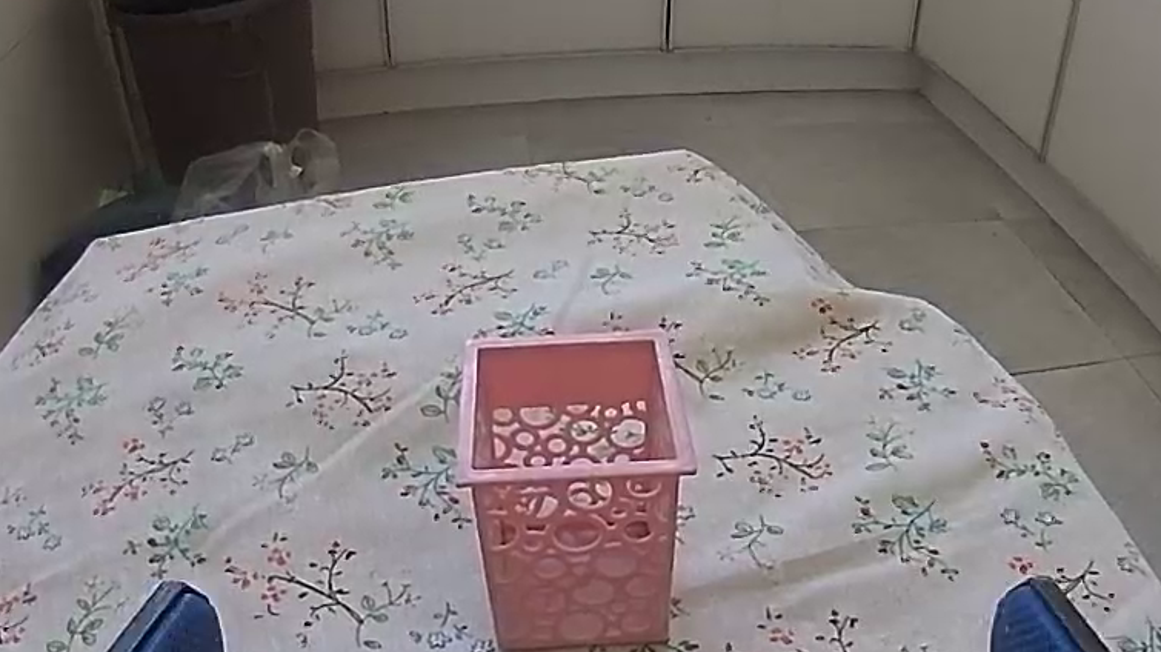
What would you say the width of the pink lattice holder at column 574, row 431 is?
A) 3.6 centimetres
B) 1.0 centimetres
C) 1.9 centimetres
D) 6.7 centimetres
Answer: D)
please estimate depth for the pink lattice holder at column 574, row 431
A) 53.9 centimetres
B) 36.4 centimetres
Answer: B)
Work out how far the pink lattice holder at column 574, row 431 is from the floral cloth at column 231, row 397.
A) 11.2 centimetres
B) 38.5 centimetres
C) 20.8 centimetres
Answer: C)
